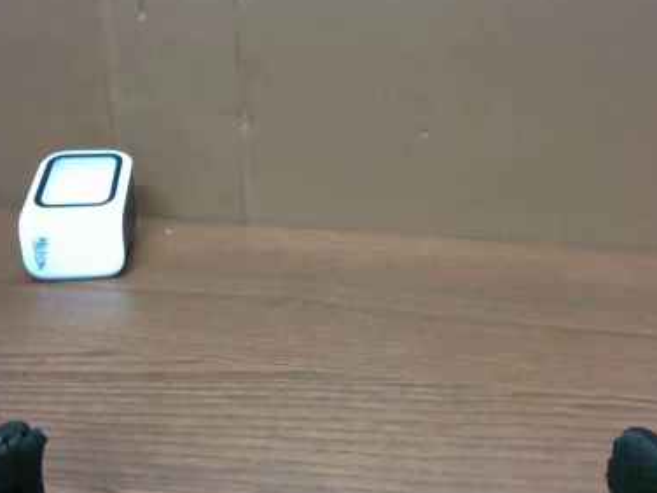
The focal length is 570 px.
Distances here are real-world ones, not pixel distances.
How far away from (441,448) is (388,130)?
344 millimetres

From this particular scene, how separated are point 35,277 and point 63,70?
233 mm

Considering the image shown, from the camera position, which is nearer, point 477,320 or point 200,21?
point 477,320

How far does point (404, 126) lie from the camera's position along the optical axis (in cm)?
58.1

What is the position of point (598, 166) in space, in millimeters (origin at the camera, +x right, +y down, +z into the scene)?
(274, -81, 567)

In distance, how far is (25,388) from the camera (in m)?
0.386

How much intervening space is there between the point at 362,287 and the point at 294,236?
131mm

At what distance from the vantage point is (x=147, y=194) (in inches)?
25.97

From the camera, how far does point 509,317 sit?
0.476 m

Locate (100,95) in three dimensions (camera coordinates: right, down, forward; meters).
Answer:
(-0.246, -0.164, 0.616)

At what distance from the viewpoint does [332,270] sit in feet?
1.811

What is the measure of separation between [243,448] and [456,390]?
150mm

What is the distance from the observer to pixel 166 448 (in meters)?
0.339

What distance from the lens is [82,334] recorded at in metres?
0.445

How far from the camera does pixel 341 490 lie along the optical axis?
1.028ft

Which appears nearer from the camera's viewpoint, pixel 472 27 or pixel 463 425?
pixel 463 425

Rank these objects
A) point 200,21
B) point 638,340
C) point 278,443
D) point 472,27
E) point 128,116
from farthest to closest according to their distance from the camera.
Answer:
point 128,116 → point 200,21 → point 472,27 → point 638,340 → point 278,443

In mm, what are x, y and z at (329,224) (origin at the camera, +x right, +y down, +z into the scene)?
(2, -25, 641)

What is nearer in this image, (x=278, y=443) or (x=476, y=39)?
(x=278, y=443)

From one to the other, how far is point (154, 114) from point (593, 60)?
448 mm

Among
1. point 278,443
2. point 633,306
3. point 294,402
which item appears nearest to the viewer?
point 278,443

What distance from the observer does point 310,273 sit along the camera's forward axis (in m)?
0.544
